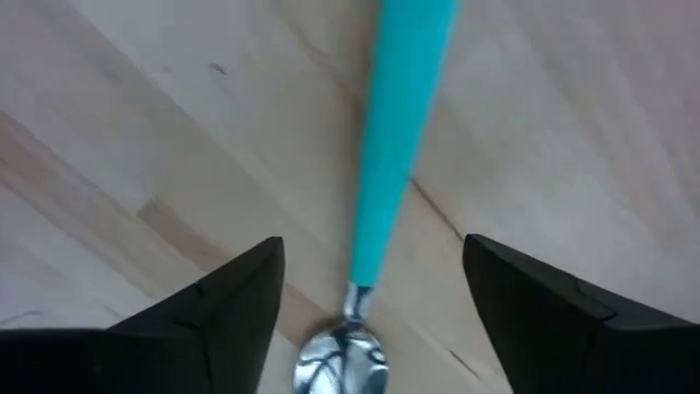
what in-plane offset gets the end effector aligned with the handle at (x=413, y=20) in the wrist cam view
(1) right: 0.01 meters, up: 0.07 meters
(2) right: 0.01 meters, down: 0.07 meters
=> 1
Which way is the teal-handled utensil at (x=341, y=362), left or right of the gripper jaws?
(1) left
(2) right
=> 1
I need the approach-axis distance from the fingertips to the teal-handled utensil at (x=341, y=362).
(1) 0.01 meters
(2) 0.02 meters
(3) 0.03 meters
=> 1
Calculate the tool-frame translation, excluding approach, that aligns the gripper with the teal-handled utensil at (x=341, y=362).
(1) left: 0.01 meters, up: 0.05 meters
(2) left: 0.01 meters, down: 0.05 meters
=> 2
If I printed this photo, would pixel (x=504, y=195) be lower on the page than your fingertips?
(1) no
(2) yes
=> 1
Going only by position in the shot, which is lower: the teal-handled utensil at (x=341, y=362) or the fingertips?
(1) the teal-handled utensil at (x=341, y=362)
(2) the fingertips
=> 1
